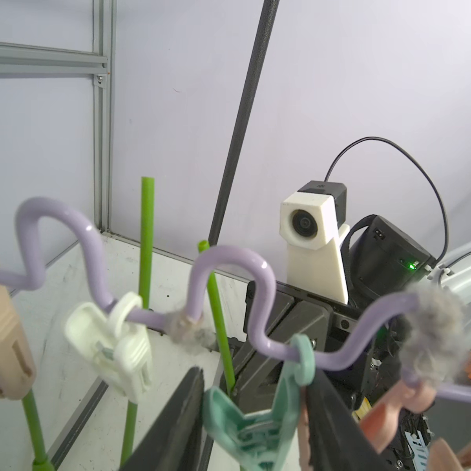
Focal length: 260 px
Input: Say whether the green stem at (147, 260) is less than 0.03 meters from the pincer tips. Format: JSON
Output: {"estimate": false}
